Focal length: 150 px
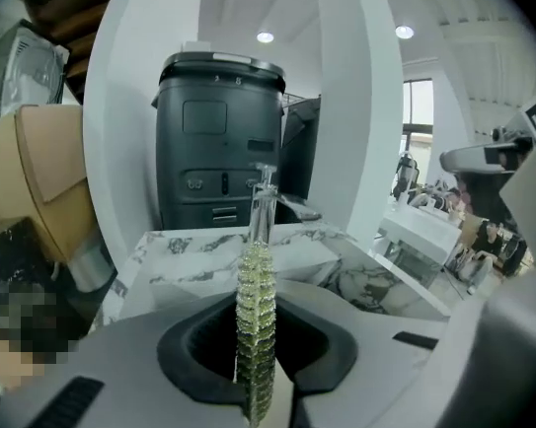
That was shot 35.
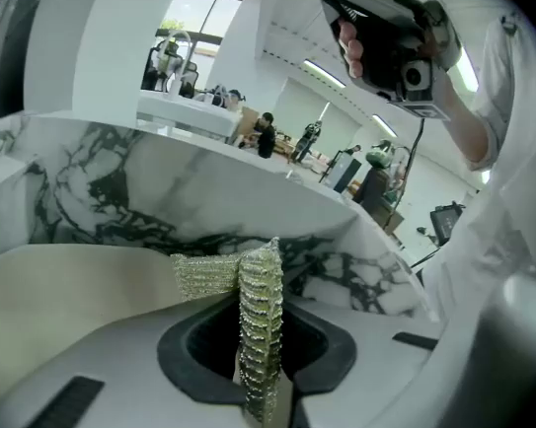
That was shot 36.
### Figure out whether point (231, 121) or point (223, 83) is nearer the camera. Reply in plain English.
Point (231, 121) is in front.

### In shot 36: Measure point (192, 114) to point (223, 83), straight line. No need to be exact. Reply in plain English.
200 inches

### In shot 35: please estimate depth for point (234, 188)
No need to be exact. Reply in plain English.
24 inches.

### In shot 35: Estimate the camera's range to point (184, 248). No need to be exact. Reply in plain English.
Maybe 11 inches.

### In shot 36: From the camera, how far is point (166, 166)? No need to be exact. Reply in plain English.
Approximately 3 inches.

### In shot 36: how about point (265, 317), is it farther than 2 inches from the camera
yes

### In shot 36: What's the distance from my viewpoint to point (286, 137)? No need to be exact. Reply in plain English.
Estimated at 185 inches.

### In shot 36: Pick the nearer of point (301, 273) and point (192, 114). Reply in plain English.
Going with point (301, 273).

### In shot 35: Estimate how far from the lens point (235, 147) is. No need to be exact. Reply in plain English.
About 22 inches.

